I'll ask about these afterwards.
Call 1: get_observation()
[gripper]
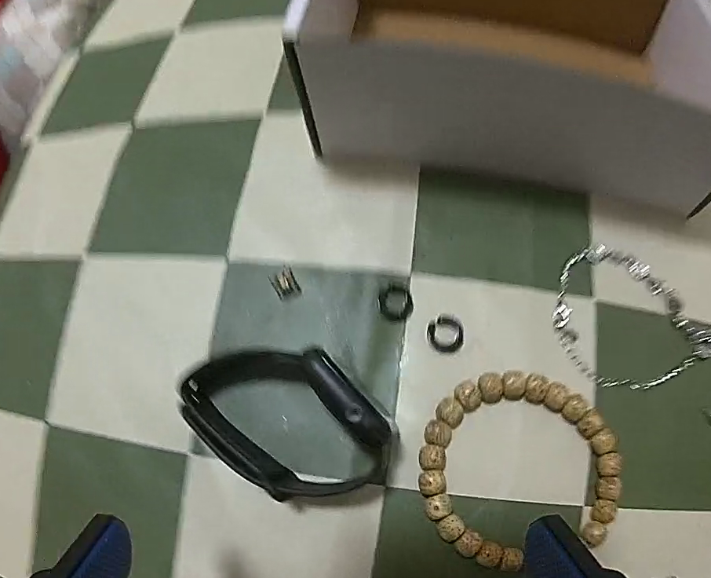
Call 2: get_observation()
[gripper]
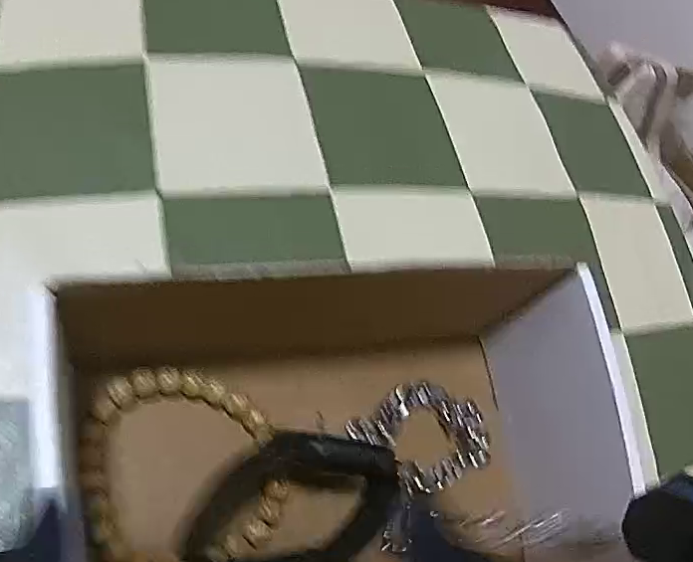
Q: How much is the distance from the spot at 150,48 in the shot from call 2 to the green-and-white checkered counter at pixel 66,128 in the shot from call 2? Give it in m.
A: I'd say 0.064 metres.
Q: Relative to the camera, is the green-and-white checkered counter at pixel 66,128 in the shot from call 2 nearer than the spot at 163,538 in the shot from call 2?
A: no
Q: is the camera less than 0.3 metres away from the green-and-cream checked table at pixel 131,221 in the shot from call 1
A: yes
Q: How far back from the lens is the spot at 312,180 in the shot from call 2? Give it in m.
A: It's about 0.268 metres away.
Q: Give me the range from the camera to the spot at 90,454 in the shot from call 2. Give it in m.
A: The spot at 90,454 in the shot from call 2 sits about 0.184 metres away.
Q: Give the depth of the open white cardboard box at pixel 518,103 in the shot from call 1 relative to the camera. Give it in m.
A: Looks like 0.155 metres.
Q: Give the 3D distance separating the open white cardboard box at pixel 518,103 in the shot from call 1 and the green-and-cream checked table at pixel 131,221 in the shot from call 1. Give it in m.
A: It comes to 0.171 metres.
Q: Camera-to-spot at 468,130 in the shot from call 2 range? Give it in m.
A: Roughly 0.318 metres.
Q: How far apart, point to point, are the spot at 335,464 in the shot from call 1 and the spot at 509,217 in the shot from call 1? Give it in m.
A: roughly 0.119 metres
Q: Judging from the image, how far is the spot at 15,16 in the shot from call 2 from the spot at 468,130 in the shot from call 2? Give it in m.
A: My estimate is 0.242 metres.
